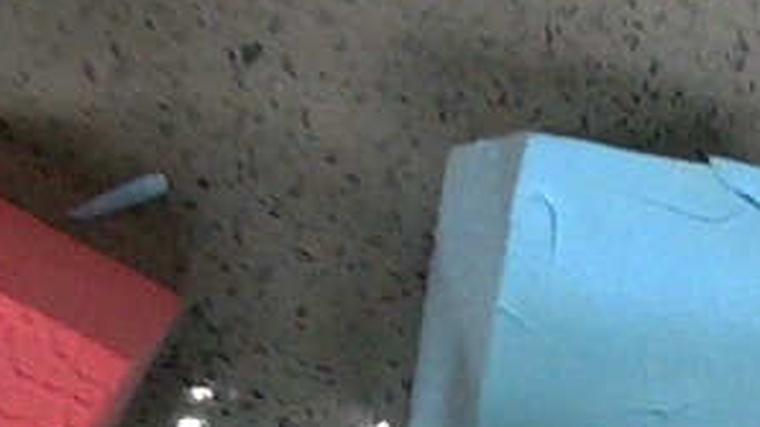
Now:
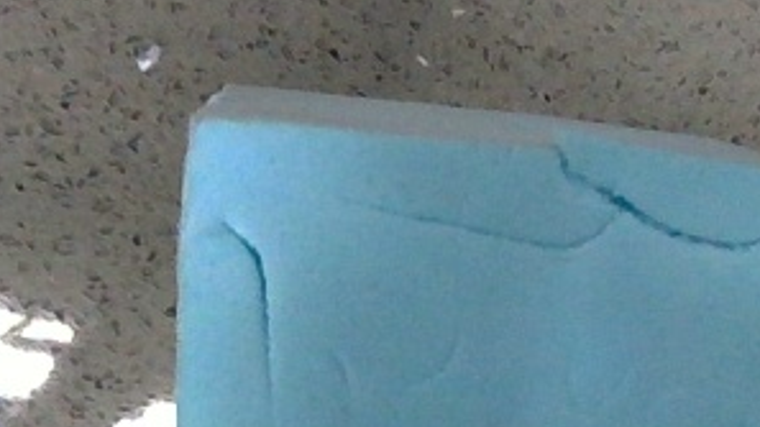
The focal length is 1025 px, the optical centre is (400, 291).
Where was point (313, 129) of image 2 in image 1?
moved
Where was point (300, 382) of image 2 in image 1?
moved
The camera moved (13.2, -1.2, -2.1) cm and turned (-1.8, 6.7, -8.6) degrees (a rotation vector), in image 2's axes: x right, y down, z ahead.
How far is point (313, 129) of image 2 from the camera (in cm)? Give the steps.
Match in image 1: it moved, so can't triangulate
Estimated depth: about 6.6 cm
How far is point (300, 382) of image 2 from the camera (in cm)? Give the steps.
Match in image 1: it moved, so can't triangulate
Estimated depth: about 7.0 cm
